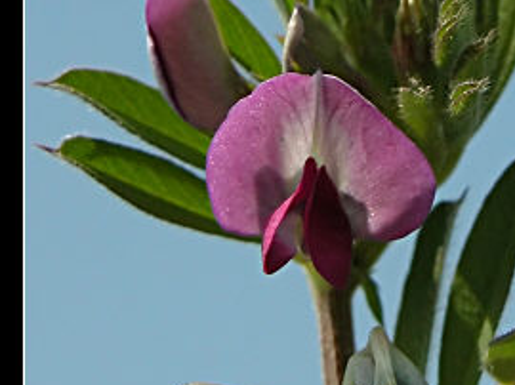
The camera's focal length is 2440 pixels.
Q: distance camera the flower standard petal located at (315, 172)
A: 18.8cm.
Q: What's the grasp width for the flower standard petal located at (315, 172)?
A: 1.8cm.
